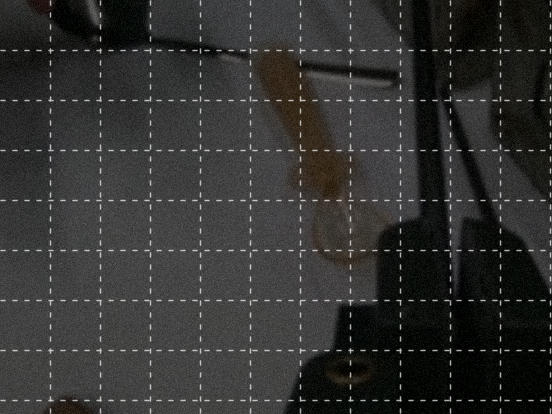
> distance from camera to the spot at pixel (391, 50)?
about 29.4cm
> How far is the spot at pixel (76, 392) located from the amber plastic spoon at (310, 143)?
about 12.1cm
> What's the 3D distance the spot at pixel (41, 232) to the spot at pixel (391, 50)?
about 17.0cm
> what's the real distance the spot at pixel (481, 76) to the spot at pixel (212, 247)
about 13.5cm
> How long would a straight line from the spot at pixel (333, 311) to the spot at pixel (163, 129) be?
about 12.4cm
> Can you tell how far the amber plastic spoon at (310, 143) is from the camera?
about 25.1cm
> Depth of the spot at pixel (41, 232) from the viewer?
about 26.4cm
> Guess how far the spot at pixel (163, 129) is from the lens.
about 28.9cm
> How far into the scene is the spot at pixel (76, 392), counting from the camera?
about 21.4cm
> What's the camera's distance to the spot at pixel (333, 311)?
about 21.2cm
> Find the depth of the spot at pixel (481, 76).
about 26.5cm
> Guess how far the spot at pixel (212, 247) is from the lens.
about 24.1cm
